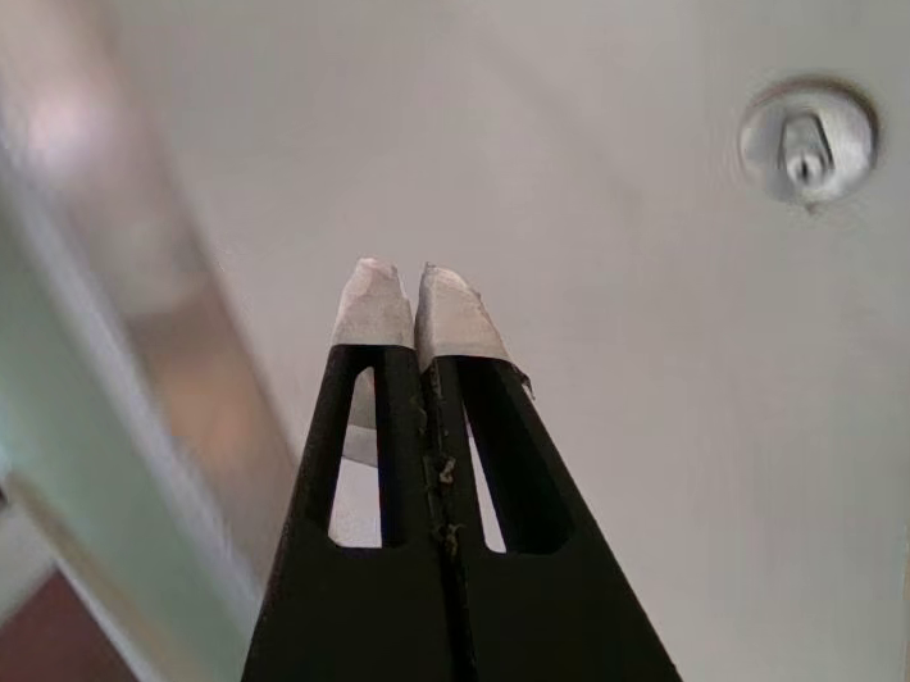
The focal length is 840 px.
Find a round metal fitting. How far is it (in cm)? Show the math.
Position in the image: (808, 142)
Edges: (765, 90), (856, 188)
Size in pixels = sqrt((856 - 765)^2 + (188 - 90)^2) = 134 px
Physical size ≈ 5.7 cm
Depth = focal length * physical size / size in pixels = 840 * 5.7 / 134 = 35.7 cm
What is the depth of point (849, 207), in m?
0.365
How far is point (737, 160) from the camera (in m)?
0.381
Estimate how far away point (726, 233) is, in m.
0.400
